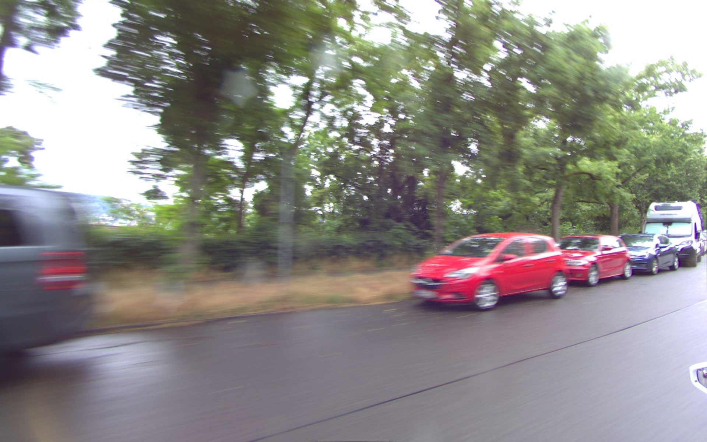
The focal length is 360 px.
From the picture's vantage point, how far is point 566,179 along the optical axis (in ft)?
51.6

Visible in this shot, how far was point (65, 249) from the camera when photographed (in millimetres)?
3627

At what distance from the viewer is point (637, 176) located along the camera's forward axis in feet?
76.7

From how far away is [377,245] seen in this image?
13.9 metres

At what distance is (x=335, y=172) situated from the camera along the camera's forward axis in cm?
1778

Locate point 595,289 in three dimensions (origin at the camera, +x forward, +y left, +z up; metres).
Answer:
(9.29, -6.13, -1.62)

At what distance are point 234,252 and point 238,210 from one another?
163 inches

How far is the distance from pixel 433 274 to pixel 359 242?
21.7ft

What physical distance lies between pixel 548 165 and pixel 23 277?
45.0ft

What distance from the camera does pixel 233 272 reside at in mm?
10770

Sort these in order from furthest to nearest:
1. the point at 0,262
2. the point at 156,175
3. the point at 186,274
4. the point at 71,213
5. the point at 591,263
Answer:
the point at 591,263 > the point at 156,175 > the point at 186,274 > the point at 71,213 > the point at 0,262

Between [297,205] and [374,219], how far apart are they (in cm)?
396

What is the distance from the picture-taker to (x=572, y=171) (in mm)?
15136

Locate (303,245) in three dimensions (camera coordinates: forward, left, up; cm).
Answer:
(1223, 179, -70)

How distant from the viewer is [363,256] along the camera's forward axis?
44.8 feet

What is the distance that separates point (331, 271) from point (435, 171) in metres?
4.34

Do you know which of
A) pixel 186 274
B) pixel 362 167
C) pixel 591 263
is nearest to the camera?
pixel 186 274

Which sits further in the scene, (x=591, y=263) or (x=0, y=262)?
(x=591, y=263)

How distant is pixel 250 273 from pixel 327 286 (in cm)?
343

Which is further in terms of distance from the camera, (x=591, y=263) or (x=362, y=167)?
(x=362, y=167)

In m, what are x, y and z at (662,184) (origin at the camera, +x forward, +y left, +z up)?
(25.61, -21.66, 2.63)

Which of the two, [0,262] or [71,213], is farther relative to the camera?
[71,213]

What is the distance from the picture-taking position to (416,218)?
700 inches
